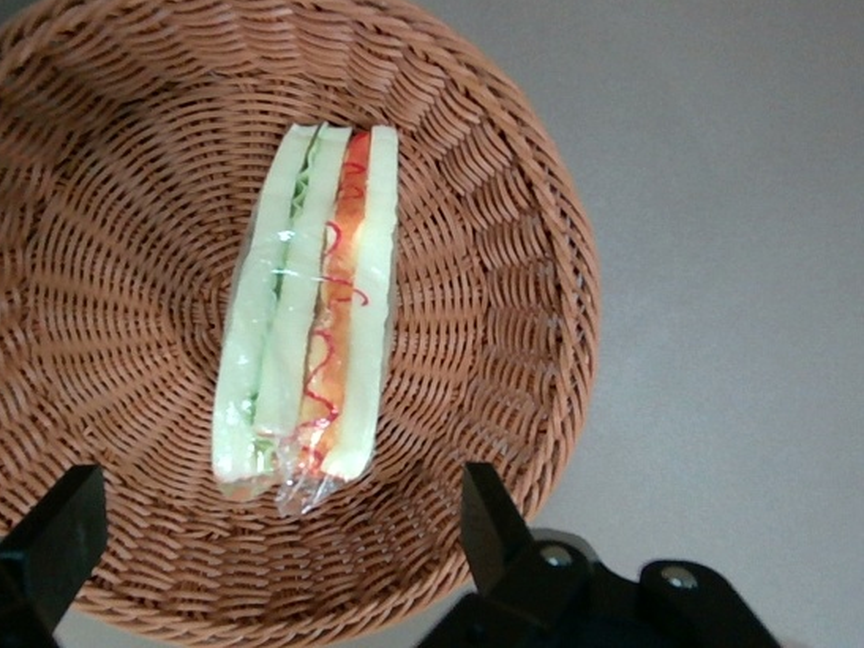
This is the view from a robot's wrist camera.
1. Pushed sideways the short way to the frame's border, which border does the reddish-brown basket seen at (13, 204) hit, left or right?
left
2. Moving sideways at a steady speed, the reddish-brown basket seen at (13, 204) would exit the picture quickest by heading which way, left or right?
left
